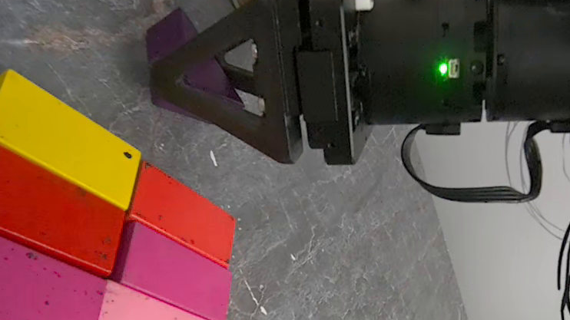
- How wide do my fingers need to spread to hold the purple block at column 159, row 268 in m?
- 0.027m
